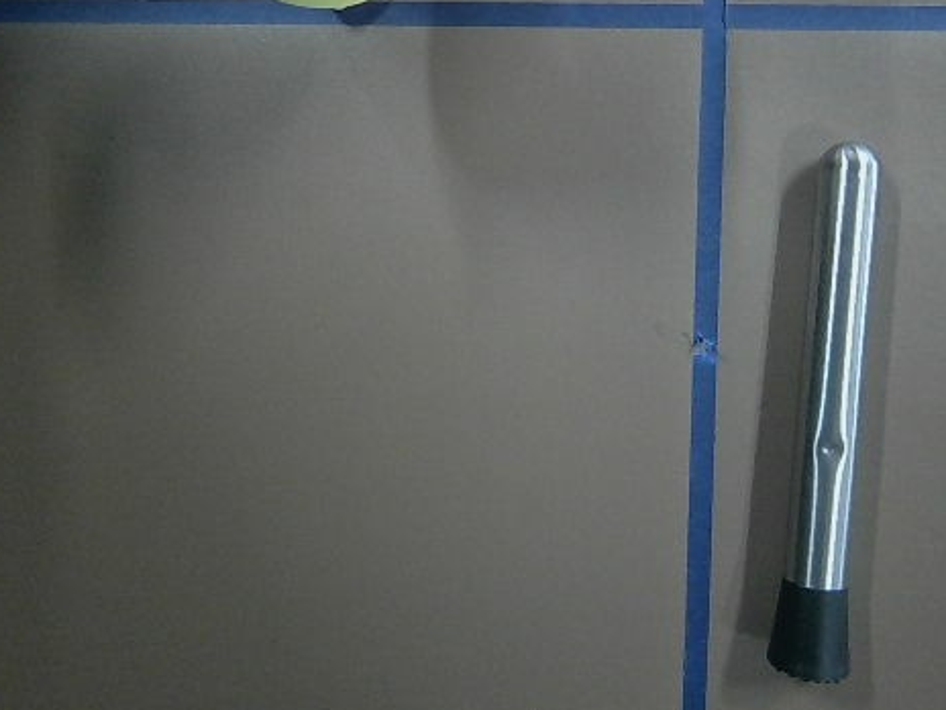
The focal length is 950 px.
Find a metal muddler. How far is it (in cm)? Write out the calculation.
Position in the image: (810, 633)
Edge pixels: (807, 678), (839, 146)
Size in pixels = sqrt((839 - 807)**2 + (678 - 146)**2) = 533 px
True size ~ 20.6 cm
Distance = focal length * true size / size in pixels = 950 * 20.6 / 533 = 36.7 cm
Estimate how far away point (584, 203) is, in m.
0.388
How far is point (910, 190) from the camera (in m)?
0.380
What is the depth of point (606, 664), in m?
0.396
